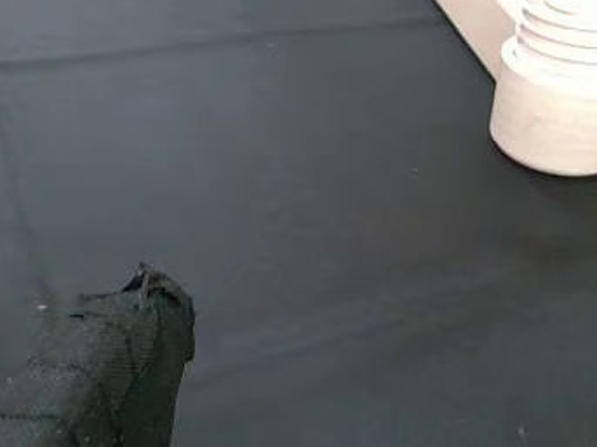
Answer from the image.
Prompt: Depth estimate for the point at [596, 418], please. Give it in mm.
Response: Looks like 174 millimetres.

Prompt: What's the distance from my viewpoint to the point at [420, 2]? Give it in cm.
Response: Roughly 40.7 centimetres.

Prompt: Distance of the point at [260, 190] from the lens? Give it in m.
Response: Maybe 0.255 metres.

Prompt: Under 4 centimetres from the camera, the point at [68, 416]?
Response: no

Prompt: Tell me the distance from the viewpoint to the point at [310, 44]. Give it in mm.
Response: Roughly 357 millimetres.

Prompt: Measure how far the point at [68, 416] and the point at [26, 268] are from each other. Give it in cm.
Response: Estimated: 16.3 centimetres.

